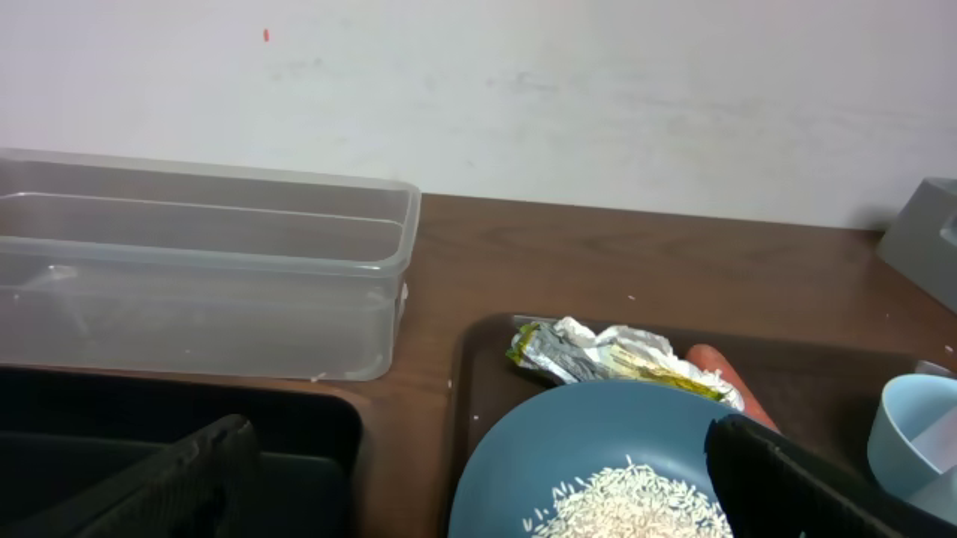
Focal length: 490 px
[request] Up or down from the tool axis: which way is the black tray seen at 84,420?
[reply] To aim directly at the black tray seen at 84,420, the end effector must shift, in its own frame, down.
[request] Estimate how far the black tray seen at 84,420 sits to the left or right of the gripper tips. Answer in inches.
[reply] Best guess: 8.7 inches left.
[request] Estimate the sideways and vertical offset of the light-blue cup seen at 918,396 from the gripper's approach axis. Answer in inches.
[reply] The gripper should go 11.3 inches right and 5.5 inches down.
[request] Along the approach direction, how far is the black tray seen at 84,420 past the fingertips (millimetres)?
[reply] Roughly 131 millimetres ahead of the tips.
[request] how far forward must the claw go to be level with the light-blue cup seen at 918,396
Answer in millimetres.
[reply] Estimated 176 millimetres.
